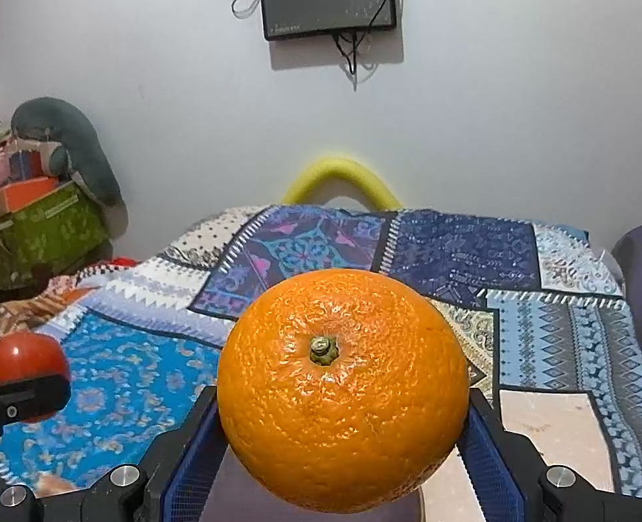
more distant of the surface at (x=488, y=497) / the yellow headrest at pixel (x=338, y=181): The yellow headrest at pixel (x=338, y=181)
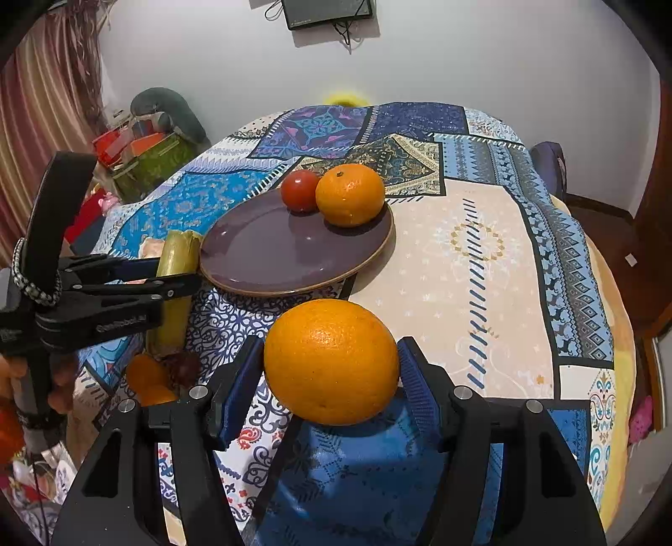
more distant of the patterned cloth at pixel (x=483, y=273) / the dark fruit at pixel (x=183, y=370): The patterned cloth
